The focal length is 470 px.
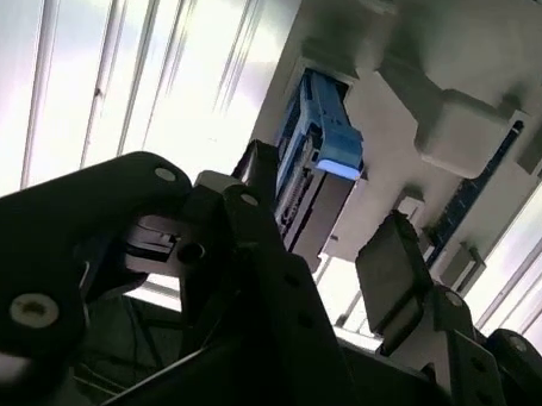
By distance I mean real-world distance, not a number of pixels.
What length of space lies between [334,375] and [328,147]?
118 millimetres

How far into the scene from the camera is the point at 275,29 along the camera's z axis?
1.028 ft

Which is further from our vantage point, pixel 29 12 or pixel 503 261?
pixel 503 261

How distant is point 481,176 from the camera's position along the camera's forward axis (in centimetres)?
32.3

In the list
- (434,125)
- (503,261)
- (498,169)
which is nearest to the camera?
(434,125)

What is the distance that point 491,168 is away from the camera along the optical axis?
0.316 meters

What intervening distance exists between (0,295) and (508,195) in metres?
0.360

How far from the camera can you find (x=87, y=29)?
32.0 centimetres

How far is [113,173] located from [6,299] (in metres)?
0.040

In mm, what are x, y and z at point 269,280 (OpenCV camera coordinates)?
(0, 14, 85)

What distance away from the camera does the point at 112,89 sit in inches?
13.30

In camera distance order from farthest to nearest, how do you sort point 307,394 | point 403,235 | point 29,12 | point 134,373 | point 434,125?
1. point 134,373
2. point 29,12
3. point 434,125
4. point 403,235
5. point 307,394

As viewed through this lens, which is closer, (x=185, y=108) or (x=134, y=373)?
(x=185, y=108)

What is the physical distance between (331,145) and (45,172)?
0.885 ft

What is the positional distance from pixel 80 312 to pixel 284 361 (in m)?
0.030

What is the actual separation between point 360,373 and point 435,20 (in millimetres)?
275

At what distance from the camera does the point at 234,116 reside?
0.341 m

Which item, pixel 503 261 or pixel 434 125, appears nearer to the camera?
pixel 434 125

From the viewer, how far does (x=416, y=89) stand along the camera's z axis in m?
0.232

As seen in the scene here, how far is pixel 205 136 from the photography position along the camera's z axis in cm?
34.9

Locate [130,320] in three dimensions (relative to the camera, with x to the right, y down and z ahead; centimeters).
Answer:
(-42.2, 35.6, 142.7)

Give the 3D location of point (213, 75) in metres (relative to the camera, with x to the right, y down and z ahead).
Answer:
(-0.038, -0.086, 0.329)

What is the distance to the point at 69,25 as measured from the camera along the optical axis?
0.320m
